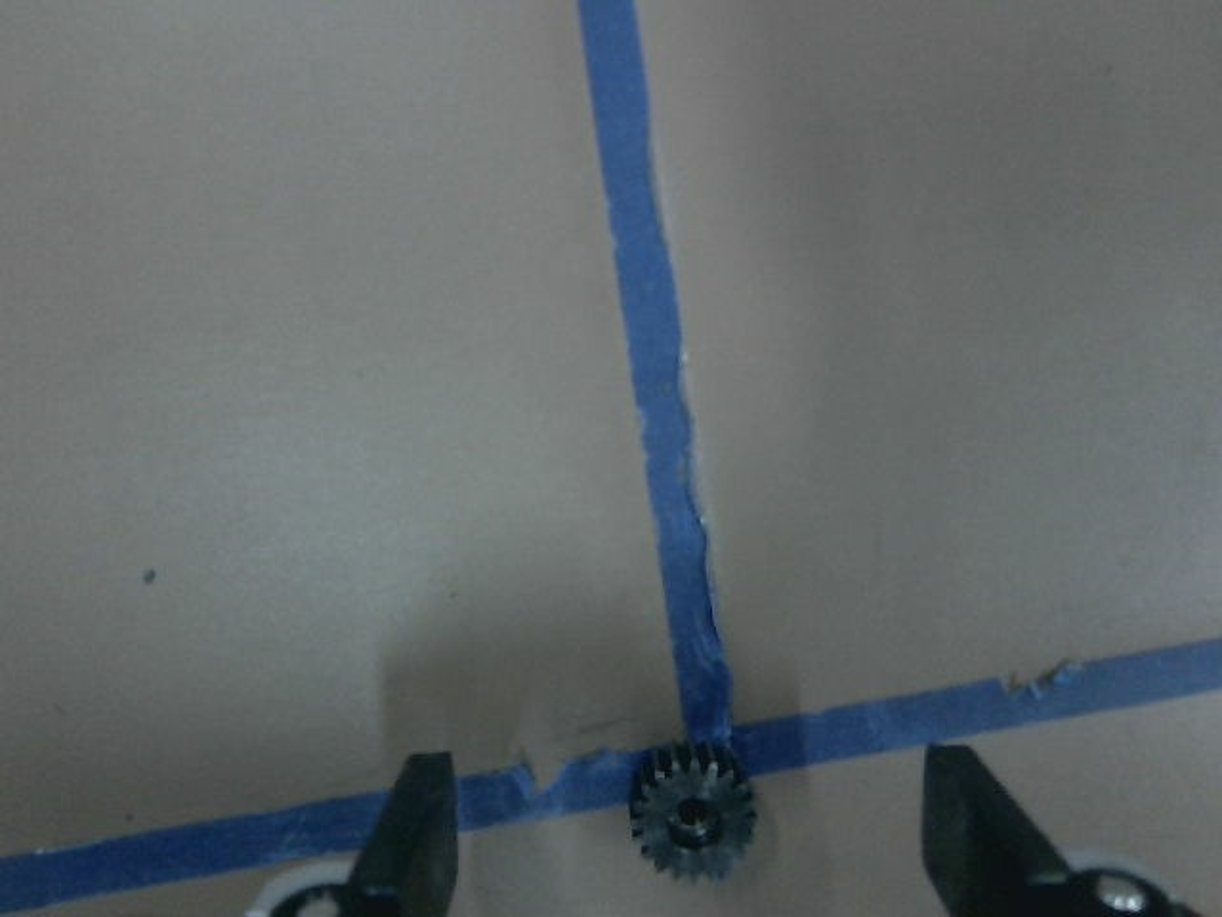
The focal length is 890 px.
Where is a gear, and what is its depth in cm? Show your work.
Pixel: (694, 812)
Opposite edges: (631, 811), (753, 811)
Apparent size = 753 - 631 = 122 px
Physical size ~ 2.2 cm
Depth = focal length * physical size / apparent size = 890 * 2.2 / 122 = 16.0 cm
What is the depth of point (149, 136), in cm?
14.6
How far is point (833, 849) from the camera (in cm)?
16.9
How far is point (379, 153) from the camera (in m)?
0.15
